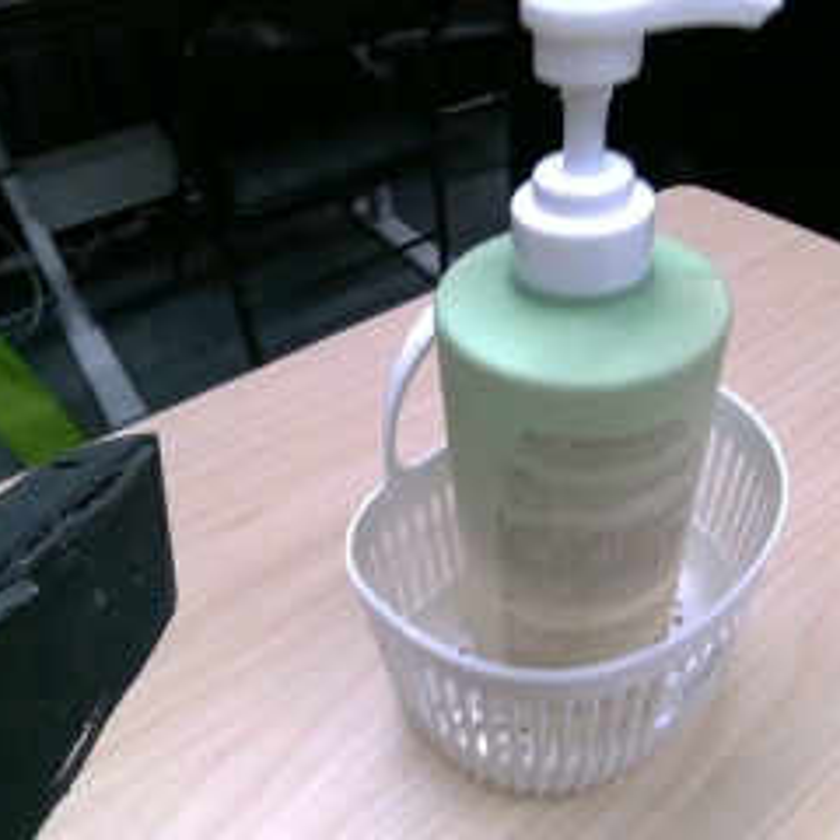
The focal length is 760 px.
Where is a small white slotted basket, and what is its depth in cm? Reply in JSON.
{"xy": [547, 729], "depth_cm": 24.8}
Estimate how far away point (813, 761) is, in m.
0.291
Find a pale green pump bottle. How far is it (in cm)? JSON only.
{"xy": [582, 306], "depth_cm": 19.0}
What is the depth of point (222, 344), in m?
1.597
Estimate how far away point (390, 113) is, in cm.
133.8
